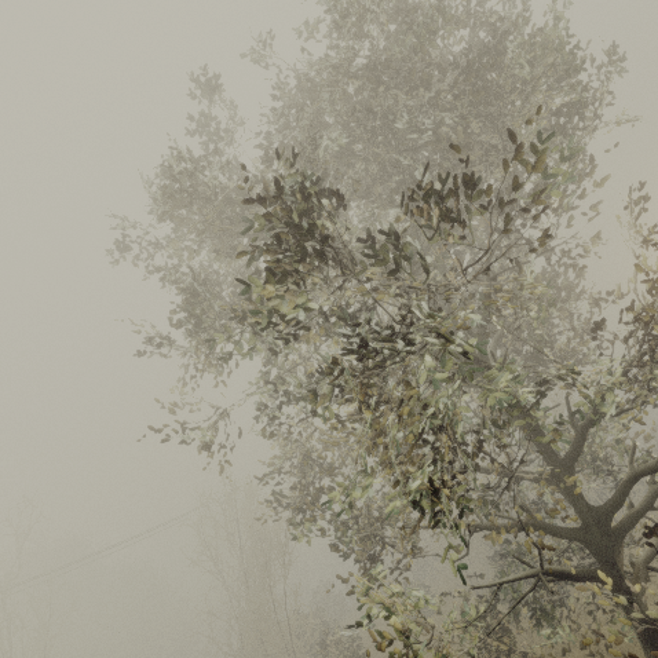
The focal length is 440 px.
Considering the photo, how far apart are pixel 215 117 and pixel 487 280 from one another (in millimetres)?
6752

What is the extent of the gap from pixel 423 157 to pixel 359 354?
7.38 m

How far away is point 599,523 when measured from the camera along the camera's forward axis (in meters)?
7.64

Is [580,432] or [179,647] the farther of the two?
[179,647]

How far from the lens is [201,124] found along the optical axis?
985 centimetres

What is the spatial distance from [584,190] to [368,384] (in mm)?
5737

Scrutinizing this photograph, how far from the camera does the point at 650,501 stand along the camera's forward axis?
25.6ft

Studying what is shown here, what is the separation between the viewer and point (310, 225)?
13.8ft

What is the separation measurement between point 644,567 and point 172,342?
9508 millimetres

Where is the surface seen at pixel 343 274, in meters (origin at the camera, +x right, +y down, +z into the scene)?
(0.15, -0.56, 4.38)

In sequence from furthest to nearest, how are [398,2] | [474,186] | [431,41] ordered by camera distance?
[398,2] > [431,41] > [474,186]

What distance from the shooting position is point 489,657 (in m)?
10.6

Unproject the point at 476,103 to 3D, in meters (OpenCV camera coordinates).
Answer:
(2.65, -4.04, 7.71)

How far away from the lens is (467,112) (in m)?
7.26

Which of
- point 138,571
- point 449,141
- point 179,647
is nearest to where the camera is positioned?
point 449,141

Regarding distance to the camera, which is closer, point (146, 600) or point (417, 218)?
point (417, 218)

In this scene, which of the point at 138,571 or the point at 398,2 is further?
the point at 138,571

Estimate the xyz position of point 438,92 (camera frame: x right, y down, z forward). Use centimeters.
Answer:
(187, -403, 734)
